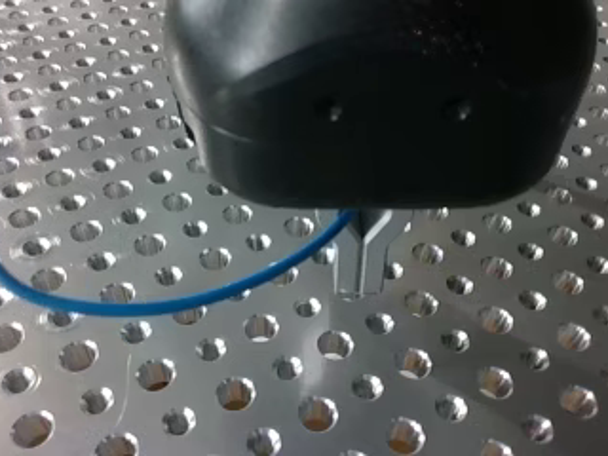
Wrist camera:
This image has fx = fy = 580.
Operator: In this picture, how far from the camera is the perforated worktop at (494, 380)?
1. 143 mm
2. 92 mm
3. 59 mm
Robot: 1
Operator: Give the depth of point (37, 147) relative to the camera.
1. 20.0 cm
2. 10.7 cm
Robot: 1
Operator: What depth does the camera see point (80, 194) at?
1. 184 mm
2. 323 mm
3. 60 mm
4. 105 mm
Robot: 1
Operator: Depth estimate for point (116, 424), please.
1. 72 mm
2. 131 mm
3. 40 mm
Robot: 2
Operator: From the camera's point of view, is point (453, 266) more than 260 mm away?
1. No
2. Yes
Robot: 1
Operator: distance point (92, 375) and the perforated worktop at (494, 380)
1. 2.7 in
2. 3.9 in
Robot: 2
